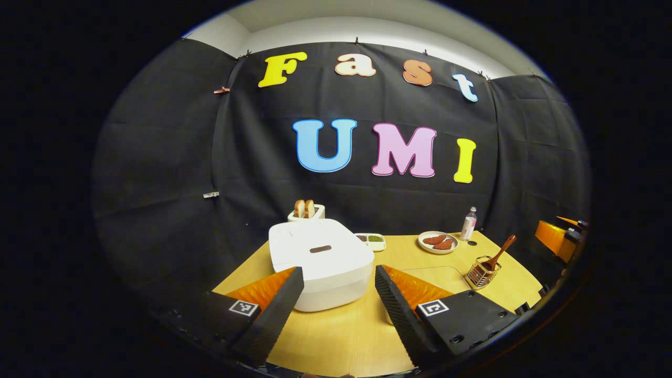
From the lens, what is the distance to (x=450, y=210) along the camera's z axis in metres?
0.790

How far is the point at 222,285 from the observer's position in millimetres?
363

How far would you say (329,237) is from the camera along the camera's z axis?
434mm

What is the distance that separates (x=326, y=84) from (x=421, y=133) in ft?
1.919

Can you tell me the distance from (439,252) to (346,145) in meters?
0.711

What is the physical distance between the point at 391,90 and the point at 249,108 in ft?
2.632

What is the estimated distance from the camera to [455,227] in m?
0.803

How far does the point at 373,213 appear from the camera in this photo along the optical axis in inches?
33.30

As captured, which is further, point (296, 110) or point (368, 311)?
point (296, 110)

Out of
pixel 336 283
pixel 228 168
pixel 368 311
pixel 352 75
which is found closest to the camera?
pixel 336 283

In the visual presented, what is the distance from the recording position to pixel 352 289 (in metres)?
0.319

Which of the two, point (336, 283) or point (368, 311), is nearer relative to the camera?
point (336, 283)

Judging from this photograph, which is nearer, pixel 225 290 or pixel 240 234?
pixel 225 290

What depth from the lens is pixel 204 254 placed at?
2.203 feet

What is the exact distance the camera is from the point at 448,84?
625mm

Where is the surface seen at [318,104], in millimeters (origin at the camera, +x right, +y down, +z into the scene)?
(-94, -524, 761)

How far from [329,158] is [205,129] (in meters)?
0.759

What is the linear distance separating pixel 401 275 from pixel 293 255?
0.930ft

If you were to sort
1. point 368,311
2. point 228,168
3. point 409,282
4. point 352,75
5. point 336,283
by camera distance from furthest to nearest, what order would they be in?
point 228,168 → point 352,75 → point 368,311 → point 336,283 → point 409,282

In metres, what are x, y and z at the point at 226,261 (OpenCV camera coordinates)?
(-0.692, 0.485, 0.795)

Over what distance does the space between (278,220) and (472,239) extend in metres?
1.099

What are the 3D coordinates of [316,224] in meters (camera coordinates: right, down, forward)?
(-0.065, 0.117, 0.524)

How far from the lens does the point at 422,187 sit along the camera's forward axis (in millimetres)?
791
